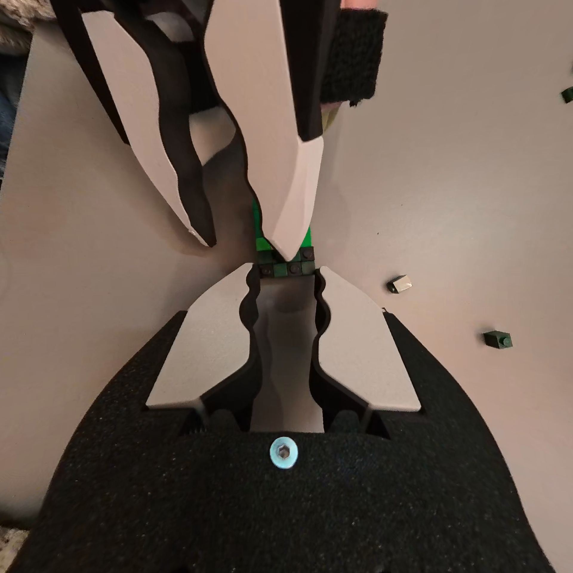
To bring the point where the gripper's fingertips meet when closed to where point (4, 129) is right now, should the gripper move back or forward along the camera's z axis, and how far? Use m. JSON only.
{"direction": "forward", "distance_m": 0.074}

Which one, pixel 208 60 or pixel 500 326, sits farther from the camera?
pixel 500 326

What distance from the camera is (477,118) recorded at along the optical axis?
0.152 m

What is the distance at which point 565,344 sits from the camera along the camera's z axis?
15.0 centimetres

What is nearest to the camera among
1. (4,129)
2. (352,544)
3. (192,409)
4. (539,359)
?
(352,544)

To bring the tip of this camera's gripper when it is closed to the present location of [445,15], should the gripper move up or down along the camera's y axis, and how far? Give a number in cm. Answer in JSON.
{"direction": "up", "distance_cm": 16.2}

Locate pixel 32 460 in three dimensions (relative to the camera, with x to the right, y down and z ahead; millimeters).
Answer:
(-165, 113, 156)

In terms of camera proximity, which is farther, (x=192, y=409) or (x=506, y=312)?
(x=506, y=312)

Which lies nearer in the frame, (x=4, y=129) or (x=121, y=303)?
(x=121, y=303)

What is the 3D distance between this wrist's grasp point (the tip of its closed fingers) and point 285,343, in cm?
4.8

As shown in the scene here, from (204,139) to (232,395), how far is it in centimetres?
12.3

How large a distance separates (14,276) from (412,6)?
310 mm

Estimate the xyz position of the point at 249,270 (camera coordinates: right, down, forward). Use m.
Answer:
(-0.018, -0.008, 0.118)

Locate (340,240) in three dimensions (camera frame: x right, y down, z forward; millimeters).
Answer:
(35, -29, 154)

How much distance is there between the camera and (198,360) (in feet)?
0.241

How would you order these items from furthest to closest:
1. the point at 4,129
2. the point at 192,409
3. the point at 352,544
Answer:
the point at 4,129 > the point at 192,409 > the point at 352,544

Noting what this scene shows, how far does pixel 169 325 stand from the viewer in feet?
0.280

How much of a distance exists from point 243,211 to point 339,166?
0.223ft

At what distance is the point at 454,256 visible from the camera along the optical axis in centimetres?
15.2

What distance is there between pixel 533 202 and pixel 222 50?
192 millimetres

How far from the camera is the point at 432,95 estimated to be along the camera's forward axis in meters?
0.153

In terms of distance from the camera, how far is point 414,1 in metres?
0.153

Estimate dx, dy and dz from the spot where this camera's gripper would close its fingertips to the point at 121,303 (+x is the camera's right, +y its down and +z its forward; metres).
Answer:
(-0.108, 0.021, 0.013)

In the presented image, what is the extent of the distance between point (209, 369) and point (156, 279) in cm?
11.0

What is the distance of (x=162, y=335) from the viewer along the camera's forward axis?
0.268 ft

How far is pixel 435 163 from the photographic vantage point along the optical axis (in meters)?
0.152
